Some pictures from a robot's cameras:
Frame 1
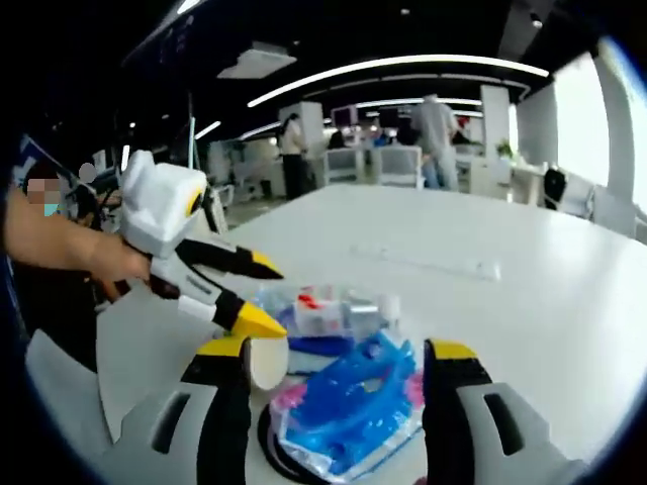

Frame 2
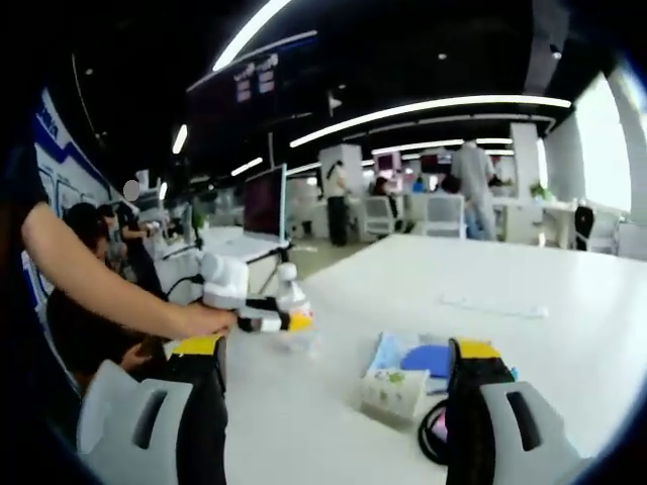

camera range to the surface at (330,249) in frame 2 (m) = 3.90
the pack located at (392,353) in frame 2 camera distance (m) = 0.33
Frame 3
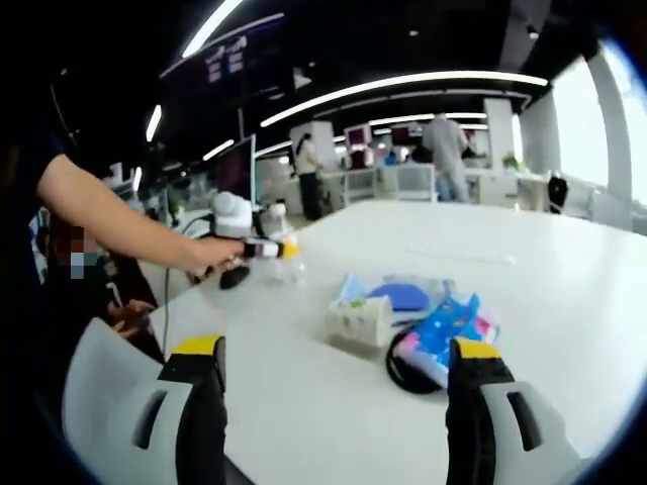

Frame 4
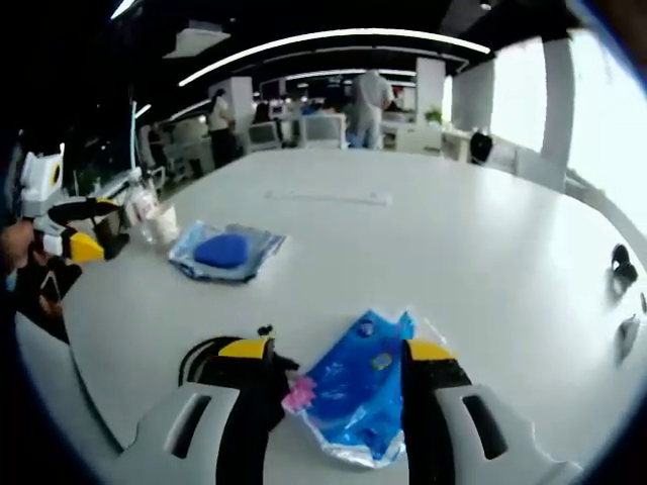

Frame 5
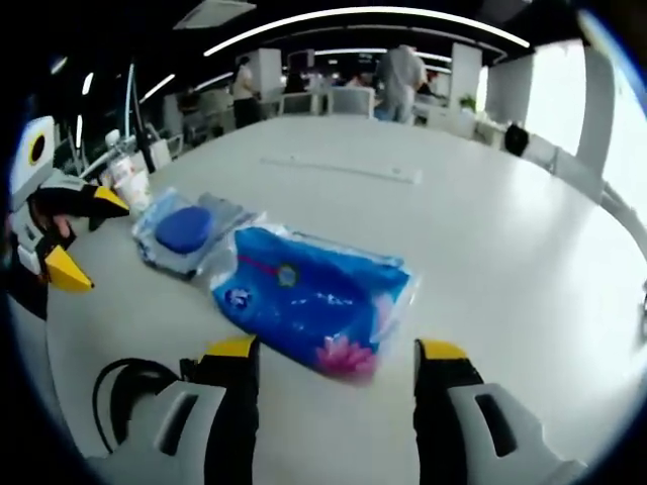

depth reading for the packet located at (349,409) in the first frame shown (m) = 0.13
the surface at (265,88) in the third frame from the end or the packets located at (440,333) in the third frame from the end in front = packets located at (440,333) in the third frame from the end
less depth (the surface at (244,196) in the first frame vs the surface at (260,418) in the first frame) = surface at (260,418) in the first frame
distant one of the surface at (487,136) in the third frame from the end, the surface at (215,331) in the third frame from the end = surface at (487,136) in the third frame from the end
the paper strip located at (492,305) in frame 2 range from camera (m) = 0.40
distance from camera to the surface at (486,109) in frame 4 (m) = 2.77
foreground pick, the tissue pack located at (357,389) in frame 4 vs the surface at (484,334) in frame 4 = tissue pack located at (357,389) in frame 4
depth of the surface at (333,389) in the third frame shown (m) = 0.22
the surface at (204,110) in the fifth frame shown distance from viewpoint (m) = 3.46
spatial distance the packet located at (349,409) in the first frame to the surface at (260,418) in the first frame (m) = 0.09
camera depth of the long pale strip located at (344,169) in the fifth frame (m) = 0.34
